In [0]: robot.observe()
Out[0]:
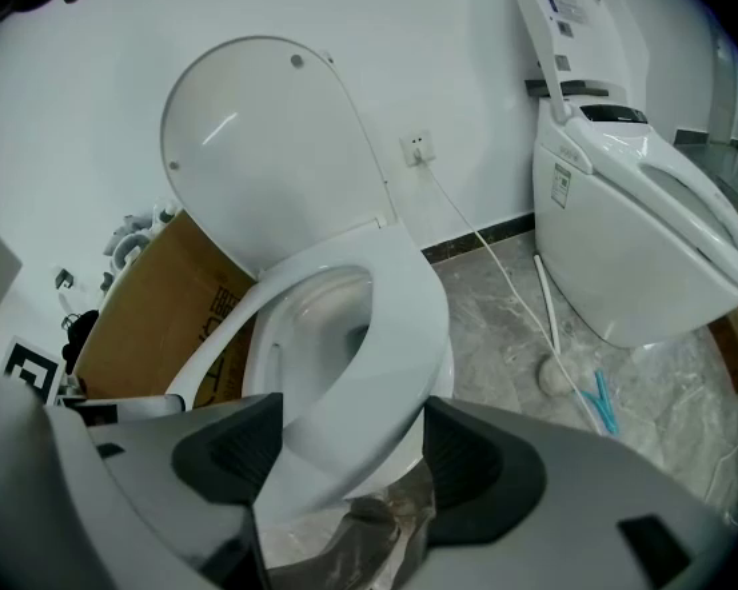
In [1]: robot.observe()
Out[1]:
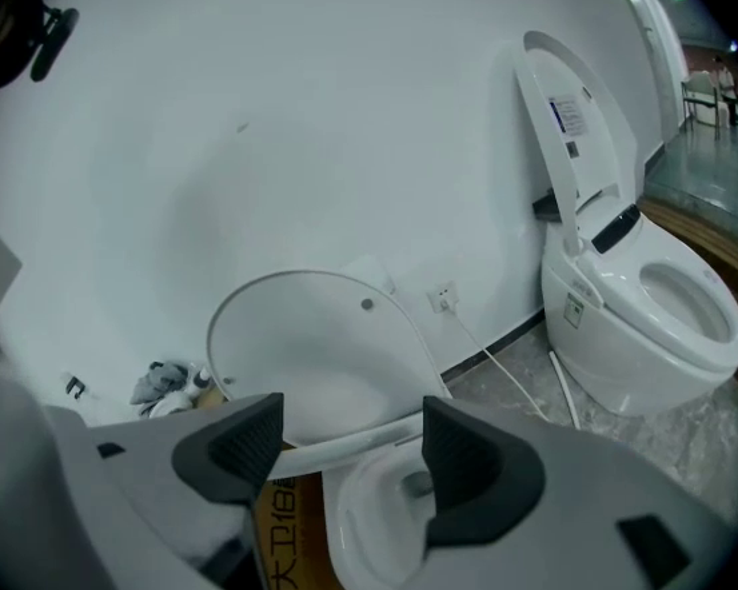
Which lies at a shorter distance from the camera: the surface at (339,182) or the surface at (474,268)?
The surface at (339,182), by the look of it.
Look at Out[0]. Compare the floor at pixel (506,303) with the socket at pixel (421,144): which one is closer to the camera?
Going with the socket.
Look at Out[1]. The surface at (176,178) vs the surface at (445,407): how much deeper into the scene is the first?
Around 20.2 centimetres deeper.
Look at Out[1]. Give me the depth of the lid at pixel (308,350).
Somewhere near 27.2 centimetres.
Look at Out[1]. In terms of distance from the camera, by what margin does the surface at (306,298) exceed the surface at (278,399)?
Around 15.8 centimetres deeper.
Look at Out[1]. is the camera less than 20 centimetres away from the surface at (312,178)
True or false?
false
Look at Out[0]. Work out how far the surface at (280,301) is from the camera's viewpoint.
It's roughly 39.5 centimetres from the lens.
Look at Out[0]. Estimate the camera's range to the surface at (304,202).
That's 32.5 centimetres.
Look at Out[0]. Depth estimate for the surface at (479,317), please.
61.1 centimetres.
